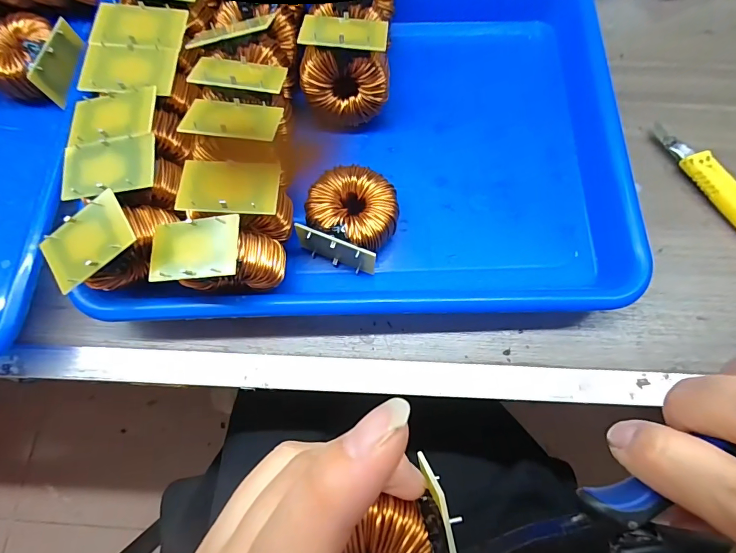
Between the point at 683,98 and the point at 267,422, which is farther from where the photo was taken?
the point at 267,422

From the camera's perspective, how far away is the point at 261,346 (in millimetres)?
243

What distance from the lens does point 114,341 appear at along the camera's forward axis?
0.244m

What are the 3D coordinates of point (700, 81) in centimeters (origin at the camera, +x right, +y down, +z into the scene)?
(24.3, -14.1, 29.5)

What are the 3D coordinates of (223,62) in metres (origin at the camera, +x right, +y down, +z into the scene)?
(-0.085, -0.125, 0.244)

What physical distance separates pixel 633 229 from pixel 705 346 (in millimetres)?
86

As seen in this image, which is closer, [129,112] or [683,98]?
[129,112]

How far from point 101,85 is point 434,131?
0.202 metres

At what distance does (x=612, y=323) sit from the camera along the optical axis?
243 mm

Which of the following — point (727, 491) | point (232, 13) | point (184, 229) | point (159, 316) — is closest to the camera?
point (727, 491)

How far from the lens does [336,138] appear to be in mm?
280

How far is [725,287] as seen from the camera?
0.814 feet

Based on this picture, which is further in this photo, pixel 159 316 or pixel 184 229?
pixel 159 316

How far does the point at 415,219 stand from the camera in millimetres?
264

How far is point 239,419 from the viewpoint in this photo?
0.357m

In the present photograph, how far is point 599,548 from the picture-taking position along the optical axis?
108mm

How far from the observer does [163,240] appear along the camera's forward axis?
0.204 m

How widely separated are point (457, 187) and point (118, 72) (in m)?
0.209

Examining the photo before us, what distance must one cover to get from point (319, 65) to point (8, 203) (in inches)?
8.85

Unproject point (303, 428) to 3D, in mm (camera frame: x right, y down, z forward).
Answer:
(-62, 148, 379)

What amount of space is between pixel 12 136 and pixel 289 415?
0.302 m

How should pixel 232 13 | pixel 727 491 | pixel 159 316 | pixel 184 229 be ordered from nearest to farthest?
pixel 727 491, pixel 184 229, pixel 159 316, pixel 232 13

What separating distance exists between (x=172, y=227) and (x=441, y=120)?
0.193 metres
